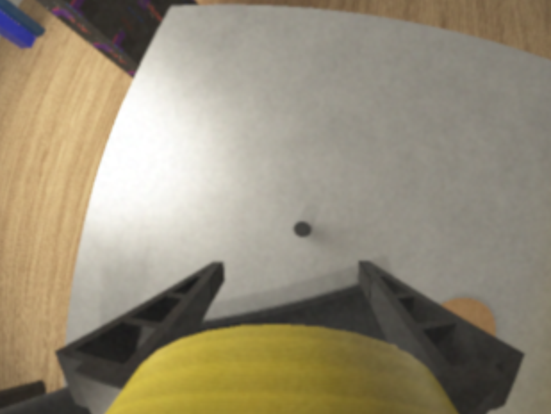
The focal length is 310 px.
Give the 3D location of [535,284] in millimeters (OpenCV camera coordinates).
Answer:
(311, 110, 276)

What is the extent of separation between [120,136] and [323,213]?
343 millimetres

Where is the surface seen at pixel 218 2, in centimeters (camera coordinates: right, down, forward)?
(-34.3, -113.3, 144.8)

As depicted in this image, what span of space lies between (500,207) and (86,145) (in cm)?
189.9

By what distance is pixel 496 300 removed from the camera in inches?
11.39

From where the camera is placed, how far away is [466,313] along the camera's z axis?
0.968 feet

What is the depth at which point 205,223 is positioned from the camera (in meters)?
0.39

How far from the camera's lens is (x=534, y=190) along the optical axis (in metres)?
0.29

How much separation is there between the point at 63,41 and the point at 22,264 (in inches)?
68.29

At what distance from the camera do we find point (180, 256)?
0.40 metres

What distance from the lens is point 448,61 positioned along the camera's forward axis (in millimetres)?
331

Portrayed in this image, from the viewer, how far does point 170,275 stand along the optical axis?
1.301ft

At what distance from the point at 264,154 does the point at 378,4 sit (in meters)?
1.33

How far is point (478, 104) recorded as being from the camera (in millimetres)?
316

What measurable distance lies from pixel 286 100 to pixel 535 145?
340mm

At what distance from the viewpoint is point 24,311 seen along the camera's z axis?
1.60m

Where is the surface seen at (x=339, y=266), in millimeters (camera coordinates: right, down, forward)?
(72, 69, 343)
